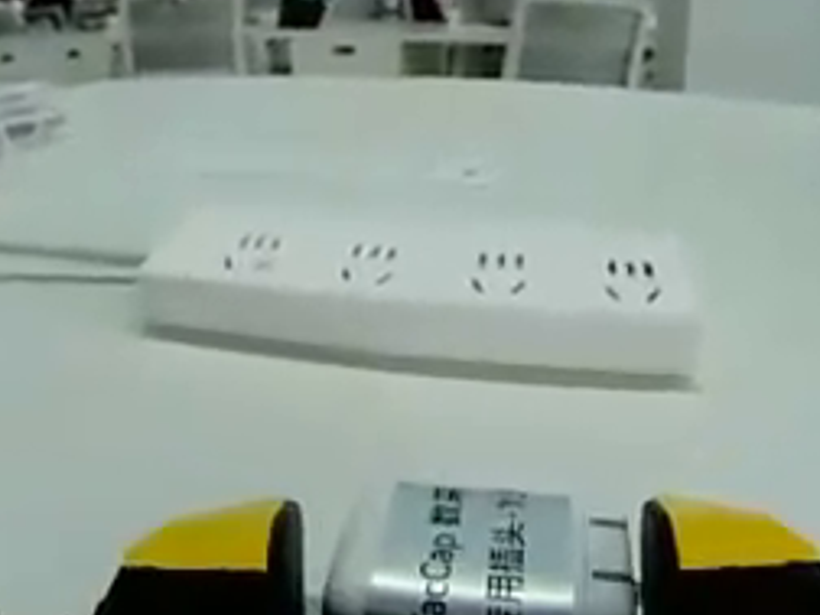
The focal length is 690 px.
If this photo were converted to a disparity image with closer points shown lighter, which would be lighter, the silver-white charger or the strip?
the silver-white charger

Raising the minimum range of a depth filter until one of the strip or the silver-white charger is dropped, which goes first?
the silver-white charger

